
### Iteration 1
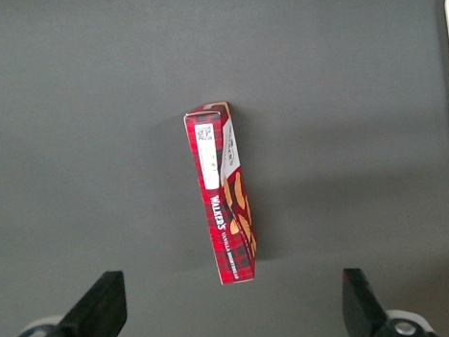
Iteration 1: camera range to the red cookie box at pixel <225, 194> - 17.6 in.

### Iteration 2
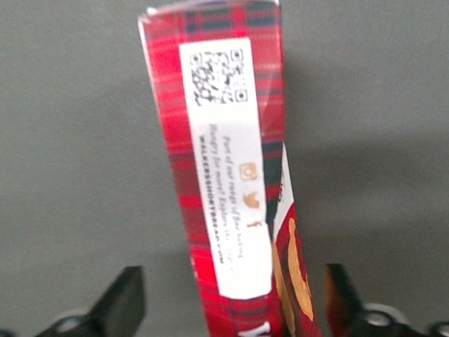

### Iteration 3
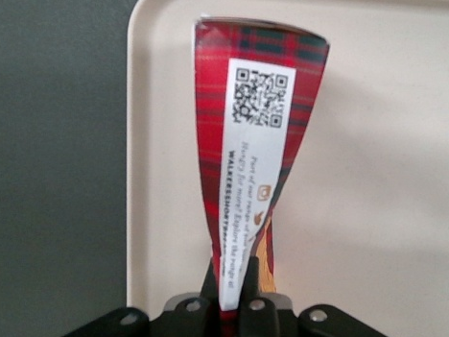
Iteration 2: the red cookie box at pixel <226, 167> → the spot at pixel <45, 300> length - 7.5 in.
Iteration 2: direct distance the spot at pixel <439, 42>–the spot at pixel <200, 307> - 8.1 in.
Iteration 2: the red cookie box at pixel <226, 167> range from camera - 4.1 in.
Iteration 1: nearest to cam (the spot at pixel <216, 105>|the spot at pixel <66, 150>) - The spot at pixel <216, 105>.
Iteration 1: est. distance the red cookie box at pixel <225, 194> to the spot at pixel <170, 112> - 5.7 in.
